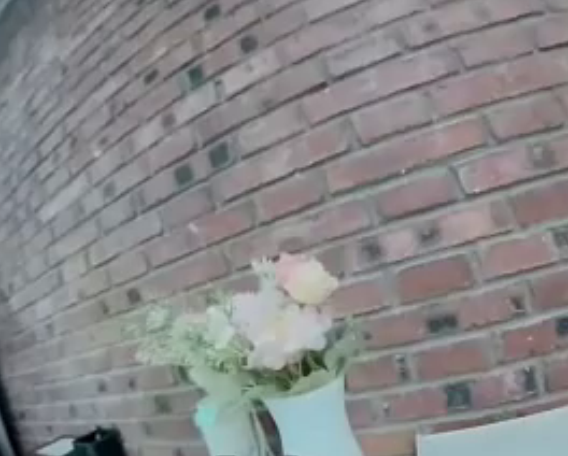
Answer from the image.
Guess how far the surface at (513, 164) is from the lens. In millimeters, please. 409 mm from the camera.
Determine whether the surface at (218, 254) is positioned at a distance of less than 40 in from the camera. yes
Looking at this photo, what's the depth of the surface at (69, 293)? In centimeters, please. Somewhere near 68.2 cm.
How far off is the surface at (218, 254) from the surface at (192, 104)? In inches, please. Close to 11.3 in.
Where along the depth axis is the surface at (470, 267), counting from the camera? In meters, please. The camera is 0.416 m from the surface at (470, 267).
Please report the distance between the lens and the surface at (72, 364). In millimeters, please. 671 mm or so.
